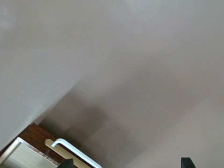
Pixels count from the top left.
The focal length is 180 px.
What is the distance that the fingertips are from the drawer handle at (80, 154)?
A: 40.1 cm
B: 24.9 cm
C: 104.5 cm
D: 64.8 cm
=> A: 40.1 cm
